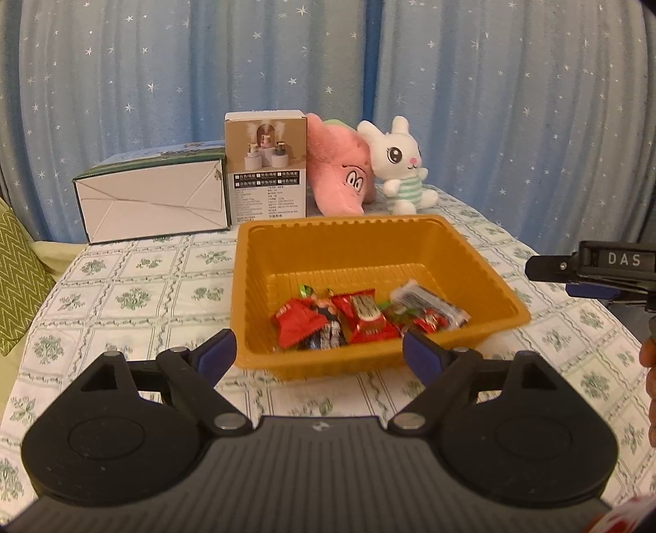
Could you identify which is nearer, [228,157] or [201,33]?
[228,157]

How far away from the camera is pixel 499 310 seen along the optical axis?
0.28 m

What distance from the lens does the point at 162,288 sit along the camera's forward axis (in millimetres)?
355

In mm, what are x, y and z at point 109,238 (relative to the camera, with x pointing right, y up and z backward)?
(-368, 36, -443)

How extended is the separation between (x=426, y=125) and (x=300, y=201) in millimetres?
411

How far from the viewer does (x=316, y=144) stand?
0.50 m

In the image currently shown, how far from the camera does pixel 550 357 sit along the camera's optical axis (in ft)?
0.88

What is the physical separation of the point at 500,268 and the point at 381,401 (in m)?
0.31

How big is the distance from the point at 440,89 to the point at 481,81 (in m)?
0.14

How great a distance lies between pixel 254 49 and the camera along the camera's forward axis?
62.0 cm

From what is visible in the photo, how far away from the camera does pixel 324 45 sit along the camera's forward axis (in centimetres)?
56.9

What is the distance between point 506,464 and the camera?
0.132 feet

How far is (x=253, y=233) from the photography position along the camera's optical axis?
36.0cm

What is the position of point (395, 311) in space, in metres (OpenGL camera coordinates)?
(0.079, -0.055, -0.311)

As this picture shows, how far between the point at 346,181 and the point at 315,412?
1.311 ft

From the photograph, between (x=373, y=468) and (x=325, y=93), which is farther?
(x=325, y=93)
